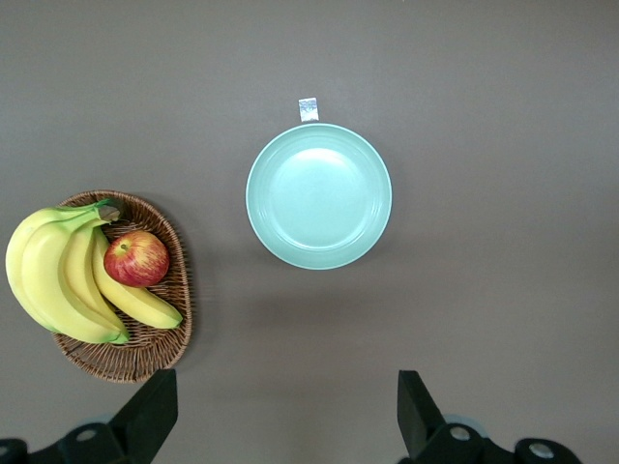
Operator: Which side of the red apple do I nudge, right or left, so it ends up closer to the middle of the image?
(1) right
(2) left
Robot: 2
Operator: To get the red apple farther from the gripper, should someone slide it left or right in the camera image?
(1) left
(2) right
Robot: 1
